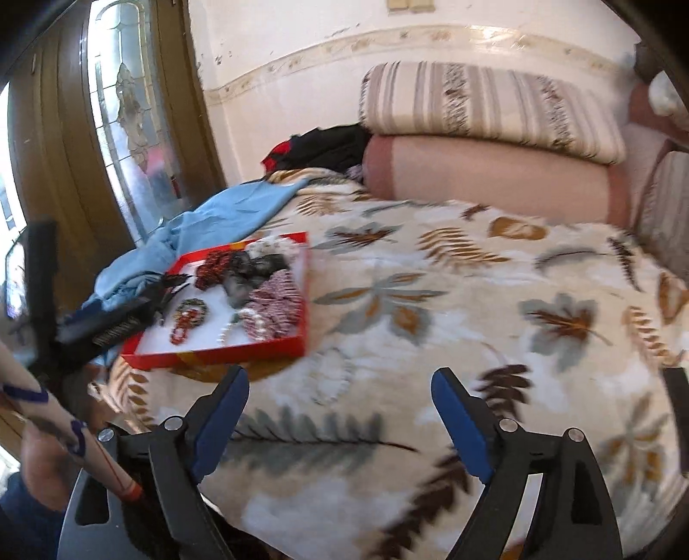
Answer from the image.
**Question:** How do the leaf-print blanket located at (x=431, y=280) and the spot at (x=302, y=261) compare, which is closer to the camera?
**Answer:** The leaf-print blanket located at (x=431, y=280)

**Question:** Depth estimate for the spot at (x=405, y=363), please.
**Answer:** 0.255 m

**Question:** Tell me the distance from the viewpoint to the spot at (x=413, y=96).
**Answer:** 0.519 m

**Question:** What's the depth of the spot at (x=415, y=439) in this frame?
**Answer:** 0.187 m

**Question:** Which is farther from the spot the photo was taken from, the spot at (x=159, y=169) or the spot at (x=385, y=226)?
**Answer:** The spot at (x=159, y=169)

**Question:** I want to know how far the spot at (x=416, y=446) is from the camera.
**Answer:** 0.182 m

